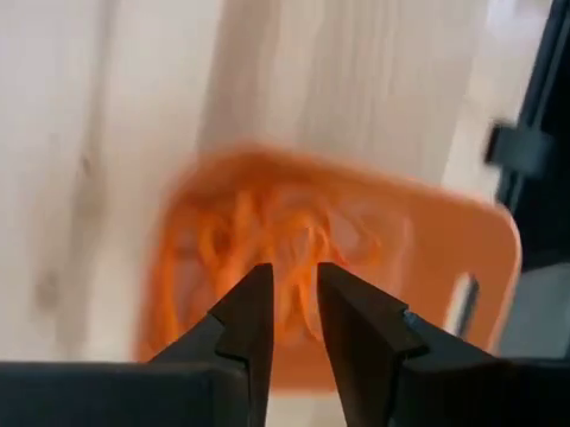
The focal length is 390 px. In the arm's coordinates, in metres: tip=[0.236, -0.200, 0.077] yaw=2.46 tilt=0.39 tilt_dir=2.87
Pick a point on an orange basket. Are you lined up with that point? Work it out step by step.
Orange basket: at (273, 206)
Going straight down, the gripper lands at: (221, 228)
Error right in the image ≈ 0.026 m
Error up in the image ≈ 0.008 m
Image right, in the arm's axes = (cos(yaw), sin(yaw)) = (cos(2.46), sin(2.46)) = (-0.777, 0.630)
Image up, in the arm's axes = (-sin(yaw), cos(yaw)) = (-0.630, -0.777)
Move = error right × image right + error up × image up = 0.026 × (-0.777, 0.630) + 0.008 × (-0.630, -0.777) = (-0.025, 0.010) m
Goal = tip + move = (0.236, -0.200) + (-0.025, 0.010) = (0.211, -0.190) m
Distance to move = √((-0.025)² + 0.010²) = 0.027 m
Lined up (within 0.02 m)? 0.027 ≥ 0.02, so no
